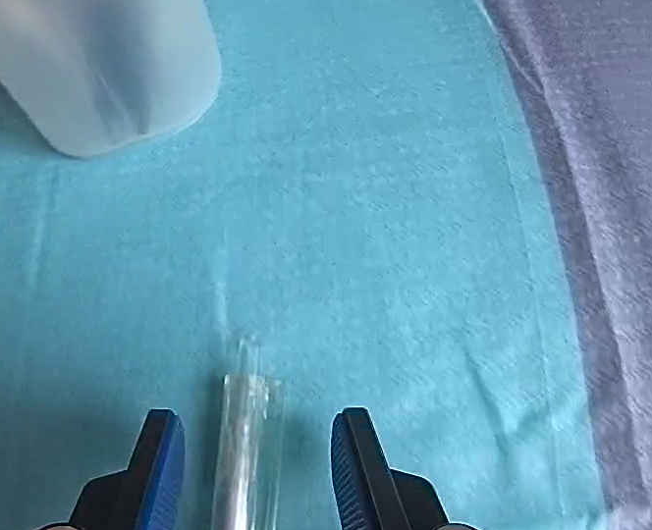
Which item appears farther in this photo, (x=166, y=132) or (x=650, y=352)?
(x=166, y=132)

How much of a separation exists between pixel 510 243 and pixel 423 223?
0.95 inches

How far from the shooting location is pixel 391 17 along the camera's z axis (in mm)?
196

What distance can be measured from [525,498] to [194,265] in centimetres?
10.4

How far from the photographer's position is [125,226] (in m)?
0.171

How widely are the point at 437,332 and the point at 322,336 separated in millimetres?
29

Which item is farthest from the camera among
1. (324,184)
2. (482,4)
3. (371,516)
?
(482,4)

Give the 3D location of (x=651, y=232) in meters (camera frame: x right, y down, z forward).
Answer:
(0.092, -0.009, 0.153)

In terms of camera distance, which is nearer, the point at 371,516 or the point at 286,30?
the point at 371,516

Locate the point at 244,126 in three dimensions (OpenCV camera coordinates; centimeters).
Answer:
(-2.4, -4.3, 18.2)

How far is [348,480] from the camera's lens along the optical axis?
102 mm

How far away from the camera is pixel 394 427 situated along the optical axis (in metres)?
0.139

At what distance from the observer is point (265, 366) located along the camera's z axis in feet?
0.487

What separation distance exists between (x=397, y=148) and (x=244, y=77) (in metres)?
0.058

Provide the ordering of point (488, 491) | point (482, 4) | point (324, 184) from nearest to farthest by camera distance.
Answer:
point (488, 491)
point (324, 184)
point (482, 4)

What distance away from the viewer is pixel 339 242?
0.530 feet

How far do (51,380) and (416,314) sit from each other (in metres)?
0.099

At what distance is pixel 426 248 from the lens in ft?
0.519

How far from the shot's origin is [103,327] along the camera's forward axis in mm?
157

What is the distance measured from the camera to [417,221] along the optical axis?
0.162 metres

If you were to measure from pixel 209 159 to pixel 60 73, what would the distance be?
5.2cm

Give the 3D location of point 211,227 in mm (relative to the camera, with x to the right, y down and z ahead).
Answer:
(-32, -11, 167)
